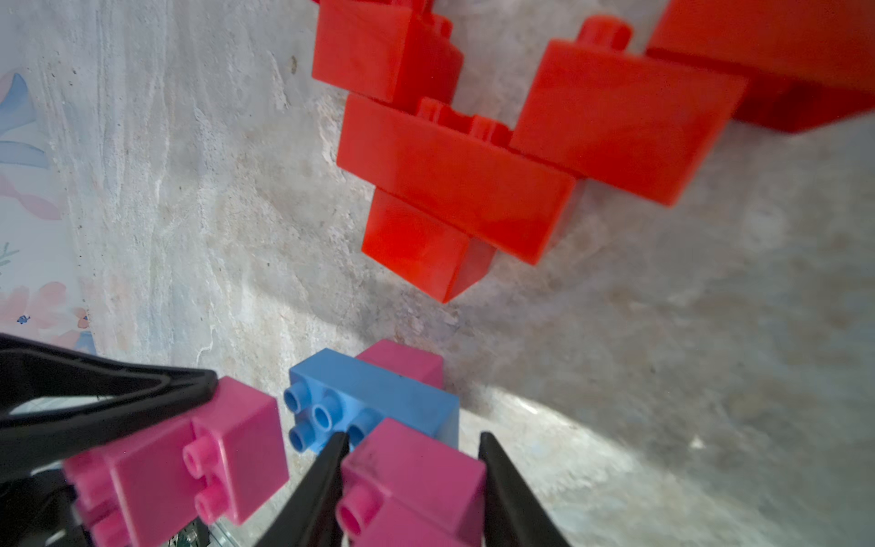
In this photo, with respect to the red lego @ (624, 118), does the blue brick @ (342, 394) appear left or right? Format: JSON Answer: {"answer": "left"}
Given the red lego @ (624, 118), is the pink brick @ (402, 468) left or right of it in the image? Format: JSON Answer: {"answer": "left"}
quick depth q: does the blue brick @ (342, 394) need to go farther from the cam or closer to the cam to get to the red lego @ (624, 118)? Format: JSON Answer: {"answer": "closer"}
